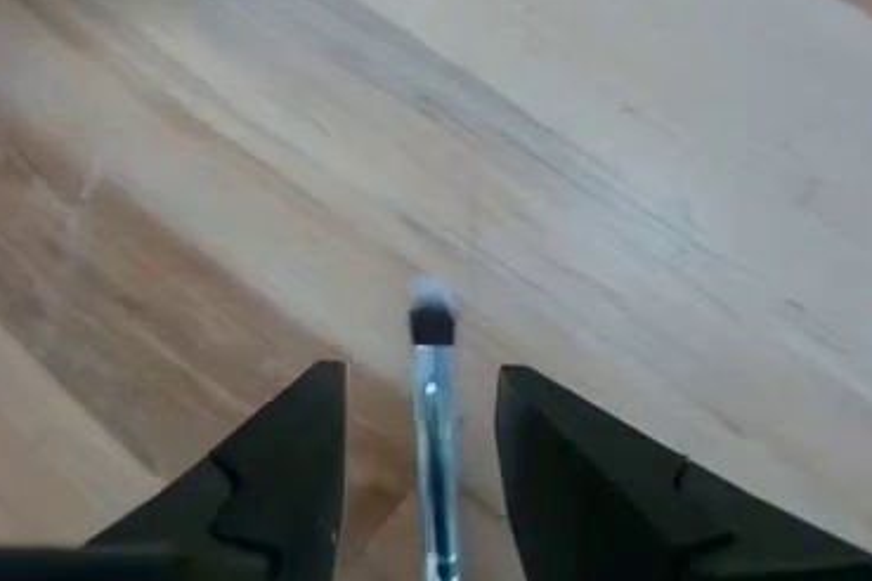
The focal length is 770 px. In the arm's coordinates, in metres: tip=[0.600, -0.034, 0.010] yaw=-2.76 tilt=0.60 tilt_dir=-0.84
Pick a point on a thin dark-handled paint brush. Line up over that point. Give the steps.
Thin dark-handled paint brush: at (431, 423)
Where the gripper would land: (438, 397)
Error right in the image ≈ -0.002 m
Error up in the image ≈ -0.005 m
Image right, in the arm's axes = (cos(yaw), sin(yaw)) = (cos(-2.76), sin(-2.76)) = (-0.928, -0.372)
Image up, in the arm's axes = (-sin(yaw), cos(yaw)) = (0.372, -0.928)
Move = error right · image right + error up · image up = -0.002 · (-0.928, -0.372) + (-0.005) · (0.372, -0.928) = (0.000, 0.005) m
Goal = tip + move = (0.600, -0.034) + (0.000, 0.005) = (0.600, -0.029) m
Distance to move = √(0.000² + 0.005²) = 0.005 m
Already lined up (within 0.02 m)? 0.005 < 0.02, so yes
